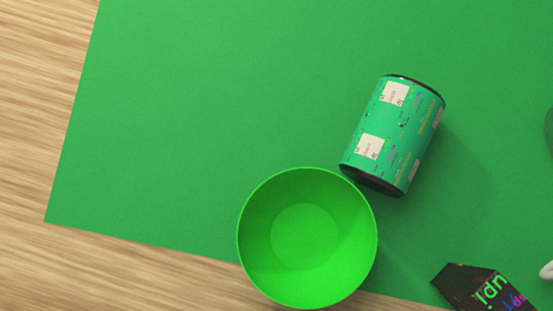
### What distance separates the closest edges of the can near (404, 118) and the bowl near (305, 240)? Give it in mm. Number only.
9

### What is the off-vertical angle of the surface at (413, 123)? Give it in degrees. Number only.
74

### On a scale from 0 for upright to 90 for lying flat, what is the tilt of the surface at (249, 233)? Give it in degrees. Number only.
31

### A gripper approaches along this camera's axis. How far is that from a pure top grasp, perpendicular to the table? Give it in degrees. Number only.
7

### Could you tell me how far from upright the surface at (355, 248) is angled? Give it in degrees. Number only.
35

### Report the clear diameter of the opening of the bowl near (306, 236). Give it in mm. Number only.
136

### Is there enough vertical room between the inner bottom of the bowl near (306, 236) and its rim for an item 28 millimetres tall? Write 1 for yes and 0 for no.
1

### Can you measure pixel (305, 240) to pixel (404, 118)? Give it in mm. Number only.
167

